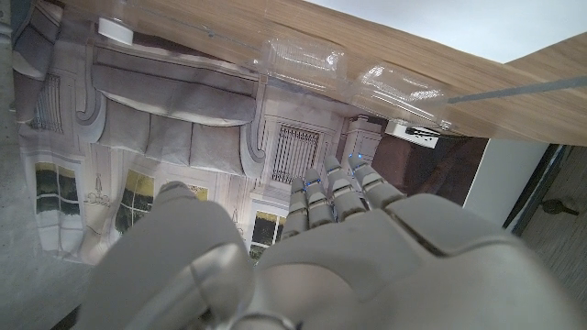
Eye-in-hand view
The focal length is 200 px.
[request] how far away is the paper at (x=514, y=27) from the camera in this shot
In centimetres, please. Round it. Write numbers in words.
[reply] Fourteen centimetres
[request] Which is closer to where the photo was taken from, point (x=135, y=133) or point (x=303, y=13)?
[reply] Point (x=303, y=13)
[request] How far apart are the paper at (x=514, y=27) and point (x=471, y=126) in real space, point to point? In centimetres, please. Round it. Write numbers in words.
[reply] Thirty-seven centimetres
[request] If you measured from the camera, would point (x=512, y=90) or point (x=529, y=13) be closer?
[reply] Point (x=529, y=13)
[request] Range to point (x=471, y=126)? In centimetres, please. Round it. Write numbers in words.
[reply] Forty-four centimetres
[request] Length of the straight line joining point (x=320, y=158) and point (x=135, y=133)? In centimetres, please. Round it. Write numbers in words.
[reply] Seventy centimetres
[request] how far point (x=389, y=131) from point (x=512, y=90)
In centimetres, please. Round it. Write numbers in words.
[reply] Forty-five centimetres
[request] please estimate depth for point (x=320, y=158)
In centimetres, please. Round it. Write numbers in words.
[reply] Seventy-four centimetres
